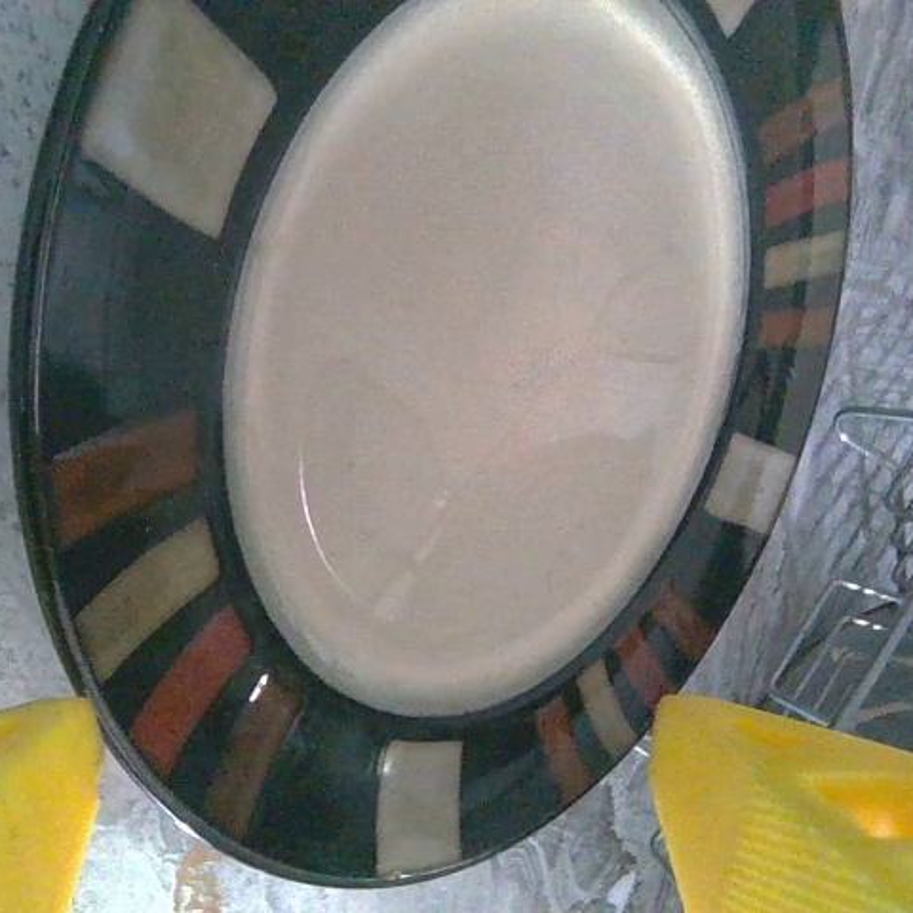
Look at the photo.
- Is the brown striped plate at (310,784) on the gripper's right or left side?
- My answer: left.
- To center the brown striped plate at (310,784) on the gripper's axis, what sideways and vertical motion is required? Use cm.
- Move the gripper 1.2 cm left and 4.4 cm down.
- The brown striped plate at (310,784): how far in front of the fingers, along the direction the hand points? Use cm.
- Close to 3.0 cm.
